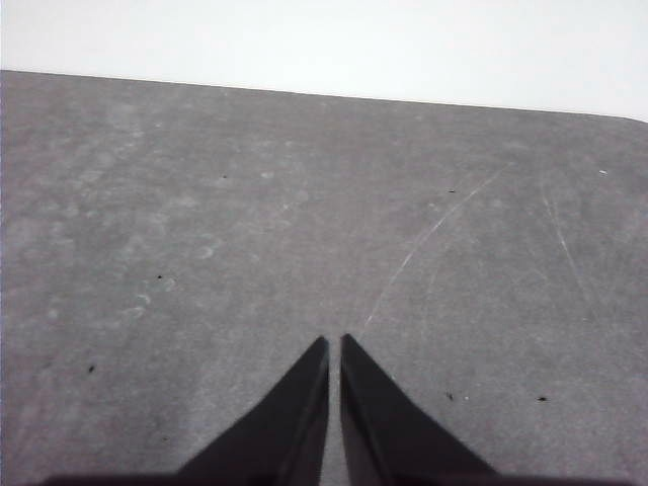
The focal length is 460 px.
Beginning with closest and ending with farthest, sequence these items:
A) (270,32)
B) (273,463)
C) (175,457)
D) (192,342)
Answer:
(273,463), (175,457), (192,342), (270,32)

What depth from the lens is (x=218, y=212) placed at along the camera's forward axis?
38.9 centimetres

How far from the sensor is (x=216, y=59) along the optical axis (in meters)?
0.64

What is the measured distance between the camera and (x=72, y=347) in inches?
10.15

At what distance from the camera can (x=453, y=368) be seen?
0.27 metres

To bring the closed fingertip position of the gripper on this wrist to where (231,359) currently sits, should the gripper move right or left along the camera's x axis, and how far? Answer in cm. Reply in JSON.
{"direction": "left", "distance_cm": 5.8}

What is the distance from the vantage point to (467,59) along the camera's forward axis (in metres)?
0.63

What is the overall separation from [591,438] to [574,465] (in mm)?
22

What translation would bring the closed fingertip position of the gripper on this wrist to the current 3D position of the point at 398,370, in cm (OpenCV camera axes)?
(3.7, 4.5, 14.1)

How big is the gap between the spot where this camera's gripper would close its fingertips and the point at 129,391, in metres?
0.16

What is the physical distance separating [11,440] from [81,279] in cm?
11.7

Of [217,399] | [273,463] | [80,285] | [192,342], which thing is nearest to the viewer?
[273,463]

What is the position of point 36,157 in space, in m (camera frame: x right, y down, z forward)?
(-0.285, -0.082, 0.443)

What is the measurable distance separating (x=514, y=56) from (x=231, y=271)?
1.689ft

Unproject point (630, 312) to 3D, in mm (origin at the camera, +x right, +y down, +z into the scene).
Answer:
(211, 50, 324)

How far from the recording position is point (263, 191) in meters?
0.42

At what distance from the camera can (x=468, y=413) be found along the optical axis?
24.3cm

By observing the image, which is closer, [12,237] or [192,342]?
[192,342]

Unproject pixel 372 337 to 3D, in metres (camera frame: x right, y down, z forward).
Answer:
(0.025, 0.060, 0.283)

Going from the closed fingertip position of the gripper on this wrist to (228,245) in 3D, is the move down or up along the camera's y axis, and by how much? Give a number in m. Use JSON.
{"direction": "up", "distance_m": 0.027}

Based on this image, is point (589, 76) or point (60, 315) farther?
point (589, 76)

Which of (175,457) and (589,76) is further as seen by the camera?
(589,76)

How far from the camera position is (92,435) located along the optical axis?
0.22 meters

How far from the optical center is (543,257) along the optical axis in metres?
0.37

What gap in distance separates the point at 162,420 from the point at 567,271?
1.001 ft

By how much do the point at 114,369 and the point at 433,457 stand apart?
0.23m

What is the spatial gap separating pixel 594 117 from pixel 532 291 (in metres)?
0.48
